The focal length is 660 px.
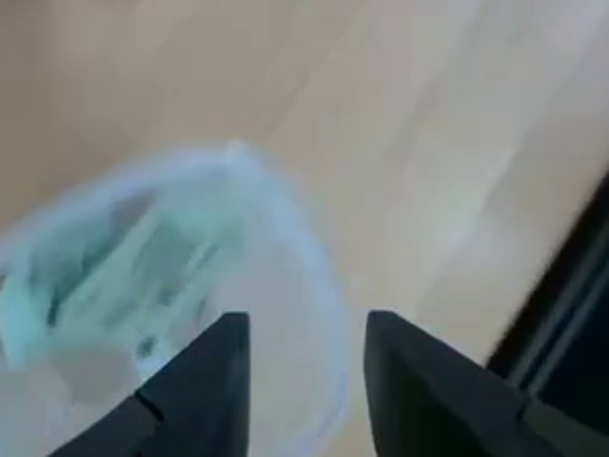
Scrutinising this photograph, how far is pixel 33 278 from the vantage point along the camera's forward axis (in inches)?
6.89

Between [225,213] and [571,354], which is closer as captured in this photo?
[225,213]

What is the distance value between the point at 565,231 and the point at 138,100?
18.0 centimetres

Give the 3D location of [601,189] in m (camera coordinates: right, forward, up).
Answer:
(0.117, 0.276, 0.016)

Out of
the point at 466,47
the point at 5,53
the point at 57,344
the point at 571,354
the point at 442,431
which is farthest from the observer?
the point at 571,354

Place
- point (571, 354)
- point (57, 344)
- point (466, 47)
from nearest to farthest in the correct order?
point (57, 344) → point (466, 47) → point (571, 354)

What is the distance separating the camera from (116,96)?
0.176 metres

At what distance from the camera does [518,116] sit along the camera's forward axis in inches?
9.74

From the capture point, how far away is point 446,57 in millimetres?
226

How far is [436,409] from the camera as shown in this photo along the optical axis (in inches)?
2.87

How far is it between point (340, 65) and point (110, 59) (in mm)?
73

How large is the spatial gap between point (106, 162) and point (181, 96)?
29 mm

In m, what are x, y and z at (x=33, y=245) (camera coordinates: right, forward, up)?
(-0.075, 0.173, -0.005)

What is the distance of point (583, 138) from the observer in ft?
0.872

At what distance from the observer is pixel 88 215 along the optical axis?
179mm

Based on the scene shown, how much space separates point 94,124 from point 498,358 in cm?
18.1

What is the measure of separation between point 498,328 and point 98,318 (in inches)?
6.22

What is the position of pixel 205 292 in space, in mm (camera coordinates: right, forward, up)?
(-31, 202, -20)

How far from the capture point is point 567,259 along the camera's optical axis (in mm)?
274

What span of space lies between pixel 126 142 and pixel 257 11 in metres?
0.055

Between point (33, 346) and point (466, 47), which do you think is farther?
point (466, 47)

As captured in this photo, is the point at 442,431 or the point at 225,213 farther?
the point at 225,213

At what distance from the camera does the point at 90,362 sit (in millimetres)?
188
